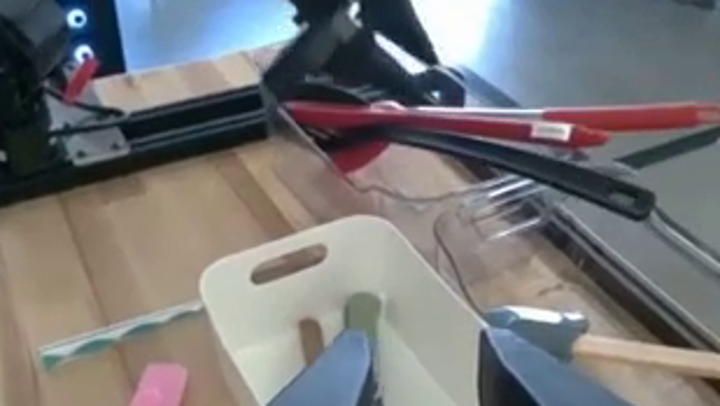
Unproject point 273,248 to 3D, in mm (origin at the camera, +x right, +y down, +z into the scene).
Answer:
(-57, 30, 500)

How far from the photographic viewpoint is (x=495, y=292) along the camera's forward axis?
58.3cm

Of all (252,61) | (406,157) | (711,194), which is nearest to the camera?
(406,157)

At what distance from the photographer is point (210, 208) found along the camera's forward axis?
656 millimetres

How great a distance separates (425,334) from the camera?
50.9 cm

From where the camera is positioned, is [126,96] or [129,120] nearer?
[129,120]

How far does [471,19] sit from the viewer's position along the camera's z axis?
299.9 centimetres

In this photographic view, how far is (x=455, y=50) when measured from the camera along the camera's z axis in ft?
9.074

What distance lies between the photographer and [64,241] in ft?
2.024

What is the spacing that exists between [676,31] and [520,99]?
0.910 meters

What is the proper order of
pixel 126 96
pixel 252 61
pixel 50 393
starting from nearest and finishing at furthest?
1. pixel 50 393
2. pixel 126 96
3. pixel 252 61

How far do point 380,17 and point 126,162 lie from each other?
274 millimetres

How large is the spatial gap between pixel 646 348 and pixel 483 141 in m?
0.186

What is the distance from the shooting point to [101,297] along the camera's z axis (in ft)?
1.857

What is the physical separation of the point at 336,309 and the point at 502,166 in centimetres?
15.5

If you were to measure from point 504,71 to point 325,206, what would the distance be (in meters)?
2.123

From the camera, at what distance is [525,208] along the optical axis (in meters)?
0.662

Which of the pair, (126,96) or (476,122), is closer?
(476,122)

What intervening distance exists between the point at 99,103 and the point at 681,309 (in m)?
0.575

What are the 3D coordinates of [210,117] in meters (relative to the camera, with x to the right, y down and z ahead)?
(-0.146, -0.083, 0.752)

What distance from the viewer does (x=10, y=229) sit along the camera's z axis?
0.626 metres

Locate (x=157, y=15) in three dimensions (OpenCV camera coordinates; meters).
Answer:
(-0.767, -0.708, 2.918)

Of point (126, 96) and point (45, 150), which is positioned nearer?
point (45, 150)
